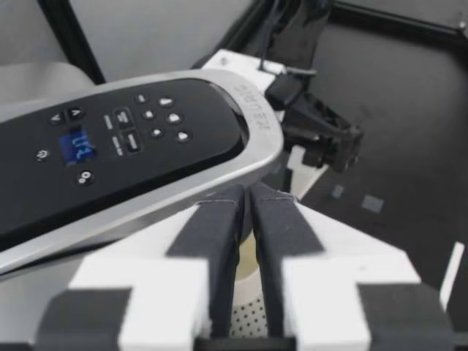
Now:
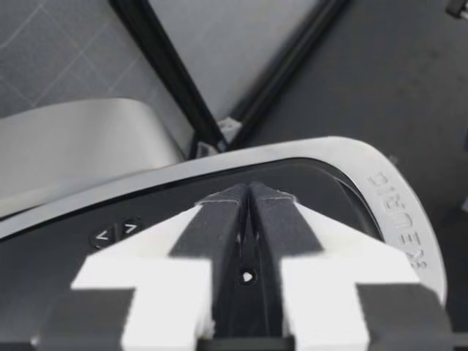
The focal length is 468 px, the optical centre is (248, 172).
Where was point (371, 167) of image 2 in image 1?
[234, 81]
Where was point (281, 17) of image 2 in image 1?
[181, 61]
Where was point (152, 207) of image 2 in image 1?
[90, 102]
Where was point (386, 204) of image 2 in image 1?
[244, 98]
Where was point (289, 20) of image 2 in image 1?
[189, 64]
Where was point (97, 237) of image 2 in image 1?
[52, 119]
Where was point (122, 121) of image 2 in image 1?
[63, 74]
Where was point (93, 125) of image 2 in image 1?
[42, 75]
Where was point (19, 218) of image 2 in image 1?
out of view
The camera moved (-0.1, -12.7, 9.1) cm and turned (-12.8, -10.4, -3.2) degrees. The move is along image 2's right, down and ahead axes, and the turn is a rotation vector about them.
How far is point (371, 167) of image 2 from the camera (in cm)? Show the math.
In image 1: (234, 81)
Lens distortion: small
With the camera's turn undone = (234, 81) rotated by (12.8, 10.4, 3.2) degrees = (331, -35)
Shift in y = -35 - 167 = -202 px
Pixels from centre = -35 - 172 = -207 px
Depth = (focal length * move down - pixels from centre * move ahead) / shift = (468 * (-12.7) - (-207) * 9.1) / (-202) = (-5943.6 - (-1883.7)) / (-202) = -4059.9 / (-202) = 20.1 cm
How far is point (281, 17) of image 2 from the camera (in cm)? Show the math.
In image 1: (181, 61)
Lens distortion: small
With the camera's turn undone = (181, 61) rotated by (12.8, 10.4, 3.2) degrees = (275, -58)
Shift in y = -58 - 17 = -75 px
Pixels from centre = -58 - 172 = -230 px
Depth = (focal length * move down - pixels from centre * move ahead) / shift = (468 * (-12.7) - (-230) * 9.1) / (-75) = (-5943.6 - (-2093)) / (-75) = -3850.6 / (-75) = 51.3 cm
